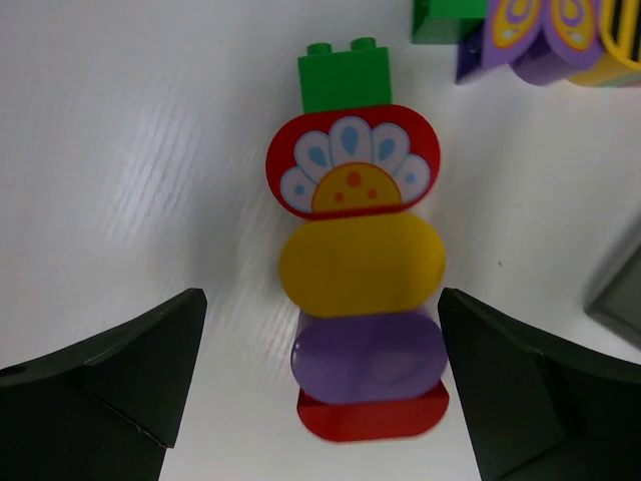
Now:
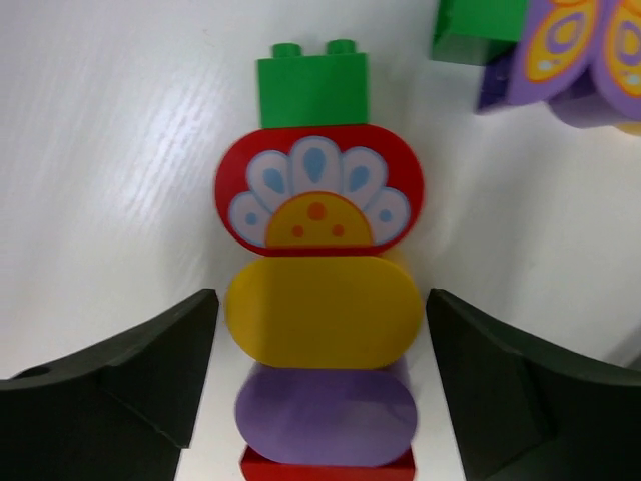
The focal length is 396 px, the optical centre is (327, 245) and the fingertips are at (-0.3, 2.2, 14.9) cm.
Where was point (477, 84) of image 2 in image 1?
[453, 59]
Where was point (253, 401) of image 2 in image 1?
[305, 351]
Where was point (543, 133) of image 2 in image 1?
[512, 94]
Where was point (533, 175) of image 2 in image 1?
[508, 130]
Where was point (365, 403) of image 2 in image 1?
[400, 342]
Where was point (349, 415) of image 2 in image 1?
[387, 354]
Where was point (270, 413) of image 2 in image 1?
[320, 360]
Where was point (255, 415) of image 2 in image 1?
[308, 363]
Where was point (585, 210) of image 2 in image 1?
[553, 155]
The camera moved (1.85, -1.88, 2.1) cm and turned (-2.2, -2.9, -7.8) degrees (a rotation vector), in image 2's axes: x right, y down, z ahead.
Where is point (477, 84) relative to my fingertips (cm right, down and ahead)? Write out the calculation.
In image 1: (453, 59)
Lens distortion: small
Without the rotation = (453, 59) rotated by (2.2, 2.9, 7.8) degrees = (504, 57)
Disparity in x = 504 − 477 = 27 px
Pixels from centre = 504 − 327 = 177 px
Depth = (focal length × move right − pixels from centre × move ahead) / disparity = (396 × 1.85 − 177 × 2.1) / 27 = (732.6 − 371.7) / 27 = 360.9 / 27 = 13.4 cm
Right of the camera = (x − centre x) × depth / focal length = (477 − 327) × 13.4 / 396 = 5.1 cm
Down from the camera = (y − centre y) × depth / focal length = (84 − 245) × 13.4 / 396 = -5.4 cm
Offset = (right, down, depth) − fingertips = (5.1, -5.4, 13.4) − (-0.3, 2.2, 14.9) = (5.4, -7.6, -1.5) cm
Is that point where the fingertips would close? no
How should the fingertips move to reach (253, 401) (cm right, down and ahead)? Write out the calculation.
In image 1: (305, 351)
Lens distortion: small
Without the rotation = (305, 351) rotated by (2.2, 2.9, 7.8) degrees = (312, 332)
Disparity in y = 332 − 401 = -69 px
Pixels from centre = 332 − 245 = 87 px
Depth = (focal length × move down − pixels from centre × move ahead) / disparity = (396 × (-1.88) − 87 × 2.1) / (-69) = (-744.48 − 182.7) / (-69) = -927.18 / (-69) = 13.4 cm
Right of the camera = (x − centre x) × depth / focal length = (253 − 327) × 13.4 / 396 = -2.5 cm
Down from the camera = (y − centre y) × depth / focal length = (401 − 245) × 13.4 / 396 = 5.3 cm
Offset = (right, down, depth) − fingertips = (-2.5, 5.3, 13.4) − (-0.3, 2.2, 14.9) = (-2.2, 3.1, -1.5) cm
Is that point where the fingertips would close? maybe
